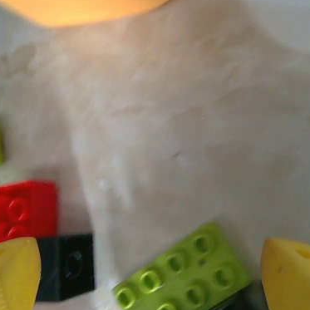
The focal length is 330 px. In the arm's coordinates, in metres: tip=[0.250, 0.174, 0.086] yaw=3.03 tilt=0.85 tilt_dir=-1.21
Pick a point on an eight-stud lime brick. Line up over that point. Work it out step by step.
Eight-stud lime brick: at (182, 281)
Going straight down, the gripper lands at: (215, 243)
Offset right in the picture ≈ -0.017 m
Offset up in the picture ≈ -0.017 m
Picture right, in the arm's axes = (cos(yaw), sin(yaw)) = (cos(3.03), sin(3.03)) = (-0.994, 0.111)
Picture up, in the arm's axes = (-sin(yaw), cos(yaw)) = (-0.111, -0.994)
Move = offset right · picture right + offset up · picture up = -0.017 · (-0.994, 0.111) + (-0.017) · (-0.111, -0.994) = (0.019, 0.015) m
New position = tip + move = (0.250, 0.174) + (0.019, 0.015) = (0.269, 0.189) m
Length of the move = √(0.019² + 0.015²) = 0.024 m
Lined up before the move (within 0.02 m)? 0.024 ≥ 0.02, so no
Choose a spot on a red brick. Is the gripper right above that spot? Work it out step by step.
Red brick: at (26, 209)
Going straight down, the gripper lands at: (215, 243)
Offset right in the picture ≈ -0.108 m
Offset up in the picture ≈ 0.017 m
Picture right, in the arm's axes = (cos(yaw), sin(yaw)) = (cos(3.03), sin(3.03)) = (-0.994, 0.111)
Picture up, in the arm's axes = (-sin(yaw), cos(yaw)) = (-0.111, -0.994)
Move = offset right · picture right + offset up · picture up = -0.108 · (-0.994, 0.111) + 0.017 · (-0.111, -0.994) = (0.105, -0.029) m
New position = tip + move = (0.250, 0.174) + (0.105, -0.029) = (0.355, 0.145) m
Length of the move = √(0.105² + (-0.029)²) = 0.109 m
Lined up (within 0.02 m)? 0.109 ≥ 0.02, so no
